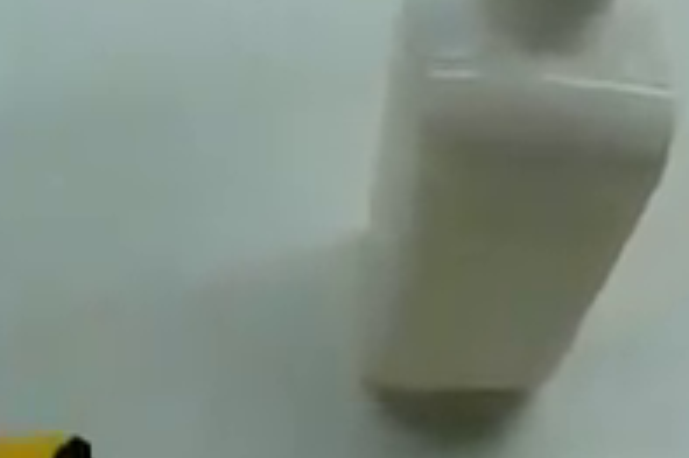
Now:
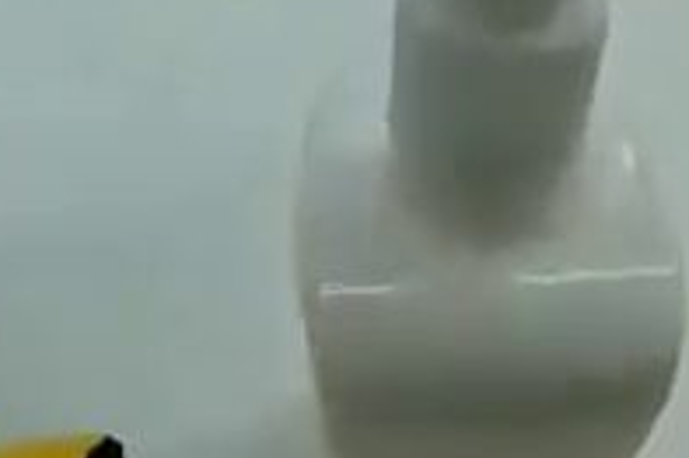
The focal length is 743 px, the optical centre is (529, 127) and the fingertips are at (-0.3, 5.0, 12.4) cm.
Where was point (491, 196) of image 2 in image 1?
[553, 19]
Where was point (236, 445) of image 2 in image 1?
[260, 273]
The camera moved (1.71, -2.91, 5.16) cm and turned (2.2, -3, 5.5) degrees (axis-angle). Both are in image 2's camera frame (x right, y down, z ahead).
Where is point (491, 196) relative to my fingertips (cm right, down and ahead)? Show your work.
Same point in image 1: (553, 19)
Lens distortion: small
Corrected for the turn = (553, 19) rotated by (-2.2, 3, -5.5) degrees = (583, 44)
Parallax in y = 44 - 196 = -152 px
Pixels from centre = 44 - 127 = -83 px
Depth = (focal length · move down - pixels from centre · move ahead) / parallax = (743 · (-2.91) - (-83) · 5.16) / (-152) = (-2162.13 - (-428.28)) / (-152) = -1733.85 / (-152) = 11.4 cm
Right of the camera = (x - centre x) · depth / focal length = (491 - 529) · 11.4 / 743 = -0.6 cm
Down from the camera = (y - centre y) · depth / focal length = (196 - 127) · 11.4 / 743 = 1.1 cm
From the fingertips = (right, down, depth) - fingertips = (-0.6, 1.1, 11.4) - (-0.3, 5.0, 12.4) = (-0.3, -3.9, -1.0) cm
Between the fingers? no
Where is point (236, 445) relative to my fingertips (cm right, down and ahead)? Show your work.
Same point in image 1: (260, 273)
Lens distortion: too large to triangulate
Depth ≈ 20.7 cm
Right of the camera ≈ -9.3 cm
Down from the camera ≈ 10.1 cm
From the fingertips = (right, down, depth) - fingertips = (-9.3, 10.1, 20.7) - (-0.3, 5.0, 12.4) = (-9.0, 5.1, 8.3) cm
Between the fingers? no
